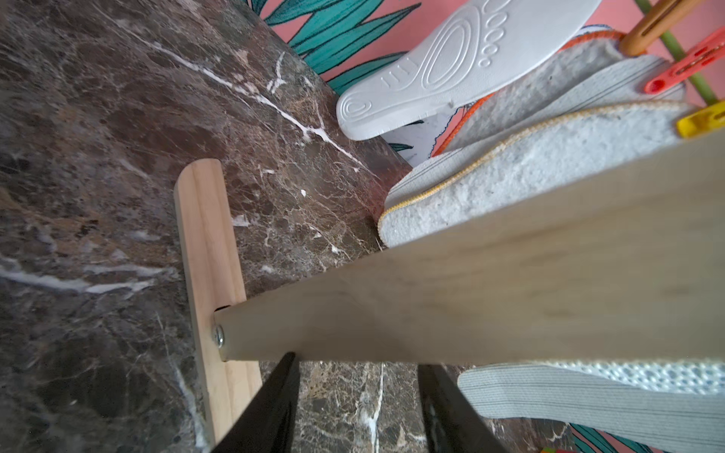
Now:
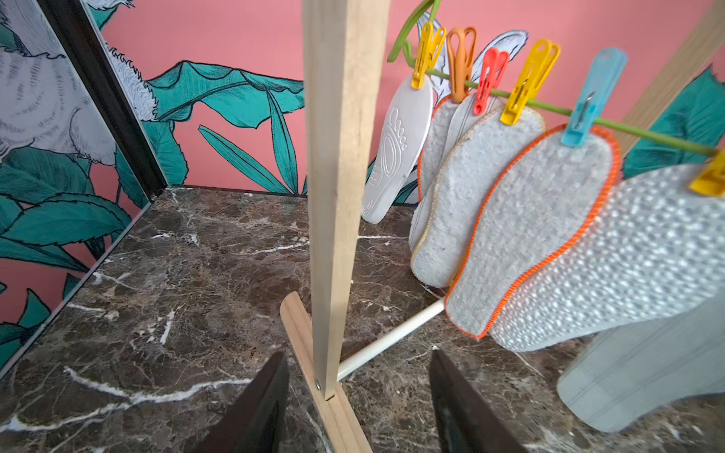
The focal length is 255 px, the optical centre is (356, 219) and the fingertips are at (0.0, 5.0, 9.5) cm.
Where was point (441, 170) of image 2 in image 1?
[525, 131]
